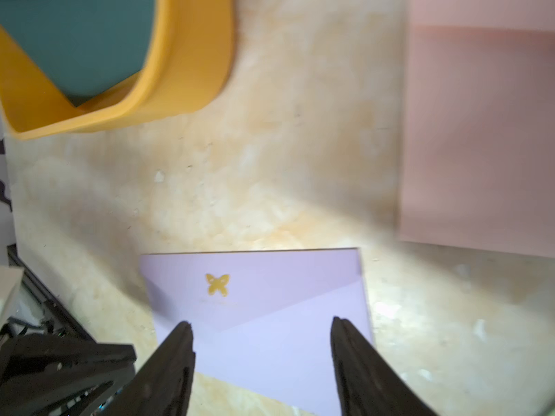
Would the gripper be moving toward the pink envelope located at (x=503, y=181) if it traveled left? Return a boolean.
False
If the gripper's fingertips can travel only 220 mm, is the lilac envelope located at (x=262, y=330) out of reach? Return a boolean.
False
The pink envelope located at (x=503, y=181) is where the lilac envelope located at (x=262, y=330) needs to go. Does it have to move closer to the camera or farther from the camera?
Closer.
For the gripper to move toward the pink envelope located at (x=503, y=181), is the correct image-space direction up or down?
Up.
